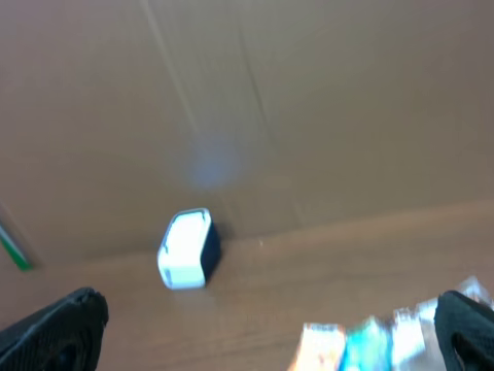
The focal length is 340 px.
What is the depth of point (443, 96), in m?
0.52
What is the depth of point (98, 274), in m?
0.77
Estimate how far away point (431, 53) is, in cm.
49.4
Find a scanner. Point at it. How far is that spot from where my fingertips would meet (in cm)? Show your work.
Where the fingertips would meet: pixel (276, 307), depth ≈ 9.5 cm
Scanner: pixel (188, 250), depth ≈ 60.0 cm
Forward = object depth − fingertip depth = 60.0 − 9.5 = 50.5 cm
Right of the fingertips ≈ -15.8 cm
Down from the fingertips ≈ 8.5 cm
Straight-line distance = √(forward² + right² + down²) = √(50.5² + (-15.8)² + 8.5²) = 53.6 cm
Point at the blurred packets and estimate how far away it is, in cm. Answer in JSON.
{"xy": [383, 340], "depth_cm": 34.3}
